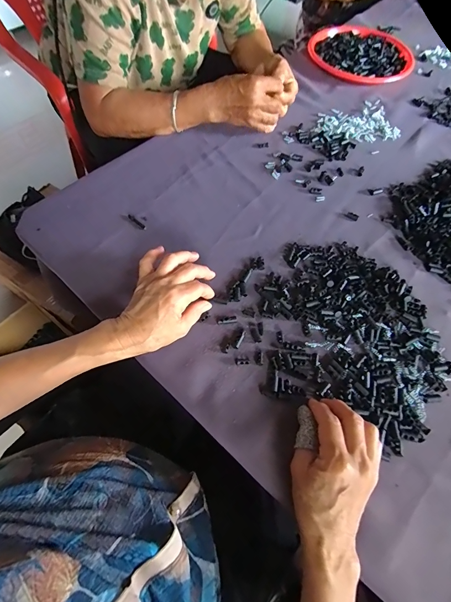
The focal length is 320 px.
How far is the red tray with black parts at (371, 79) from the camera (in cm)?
71.9
